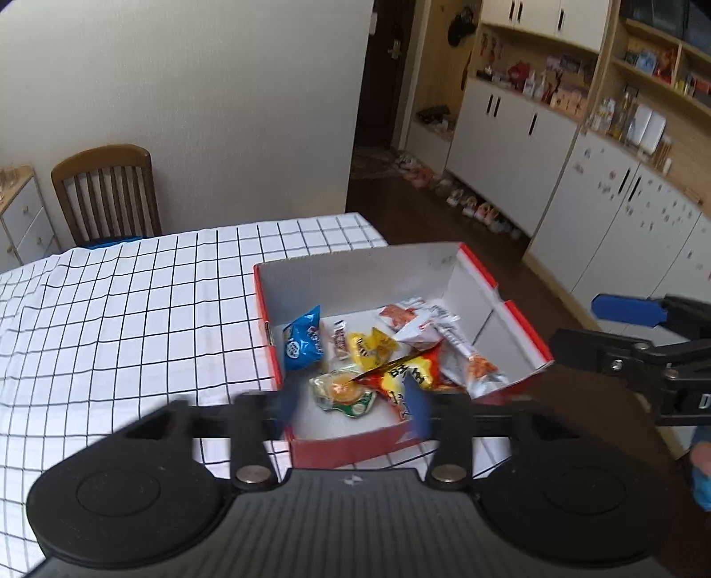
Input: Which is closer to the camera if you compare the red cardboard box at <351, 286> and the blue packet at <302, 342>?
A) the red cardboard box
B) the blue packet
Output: B
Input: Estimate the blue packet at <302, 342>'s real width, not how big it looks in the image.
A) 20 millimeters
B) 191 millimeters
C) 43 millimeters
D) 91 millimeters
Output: C
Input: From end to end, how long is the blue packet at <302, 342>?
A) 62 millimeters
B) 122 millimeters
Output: A
